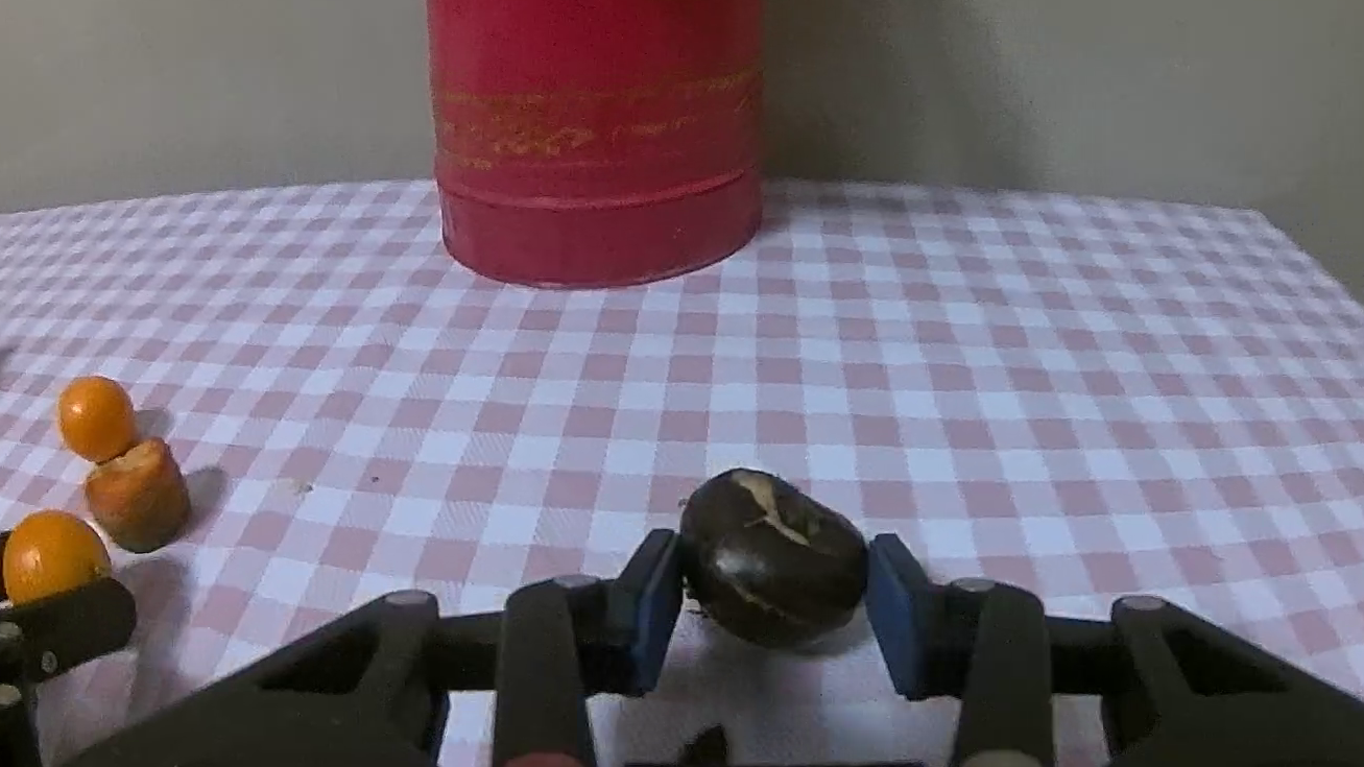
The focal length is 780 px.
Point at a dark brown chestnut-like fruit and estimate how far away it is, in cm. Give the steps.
Pixel: (774, 561)
Edge pixels: (683, 512), (853, 615)
Span in the image = sqrt((853 - 683)^2 + (615 - 512)^2) = 199 px
Actual span: about 3.7 cm
Depth = focal length * actual span / span in the image = 780 * 3.7 / 199 = 14.5 cm
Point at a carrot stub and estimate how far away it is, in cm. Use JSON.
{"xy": [138, 494], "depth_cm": 16.6}
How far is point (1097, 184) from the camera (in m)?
0.445
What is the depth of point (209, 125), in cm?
40.9
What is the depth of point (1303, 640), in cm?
16.9
